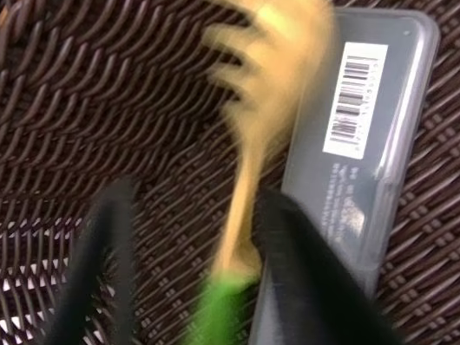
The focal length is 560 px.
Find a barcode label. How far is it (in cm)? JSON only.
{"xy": [365, 55], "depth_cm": 16.9}
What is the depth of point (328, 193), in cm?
18.0
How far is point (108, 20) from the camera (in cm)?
16.0
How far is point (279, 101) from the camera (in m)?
0.182
